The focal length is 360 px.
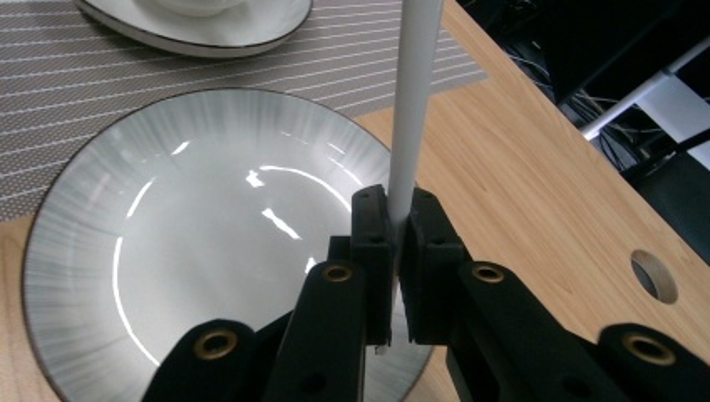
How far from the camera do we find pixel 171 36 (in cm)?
25.0

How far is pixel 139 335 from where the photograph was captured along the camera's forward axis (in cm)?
15.2

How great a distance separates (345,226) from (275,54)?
0.529ft

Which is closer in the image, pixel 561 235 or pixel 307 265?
pixel 307 265

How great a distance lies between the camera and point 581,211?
0.327m

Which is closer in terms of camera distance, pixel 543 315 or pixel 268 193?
pixel 543 315

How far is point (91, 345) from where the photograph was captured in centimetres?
13.5

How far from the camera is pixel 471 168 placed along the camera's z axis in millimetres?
303

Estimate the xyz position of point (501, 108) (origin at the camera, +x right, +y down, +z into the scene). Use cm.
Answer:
(15.0, -9.5, 36.8)

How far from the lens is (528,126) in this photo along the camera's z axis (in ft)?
1.207

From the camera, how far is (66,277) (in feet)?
0.461

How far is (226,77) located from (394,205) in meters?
0.218

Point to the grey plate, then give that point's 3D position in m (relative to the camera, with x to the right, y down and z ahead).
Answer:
[169,235], at (-0.090, 0.017, 0.178)

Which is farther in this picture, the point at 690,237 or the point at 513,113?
the point at 690,237

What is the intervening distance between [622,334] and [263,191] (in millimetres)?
182

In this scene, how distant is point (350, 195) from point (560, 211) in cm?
20.5

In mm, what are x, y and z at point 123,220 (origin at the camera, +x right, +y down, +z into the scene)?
(-107, 9, 167)

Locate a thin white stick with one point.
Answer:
(414, 101)

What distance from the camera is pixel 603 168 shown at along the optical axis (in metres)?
0.378
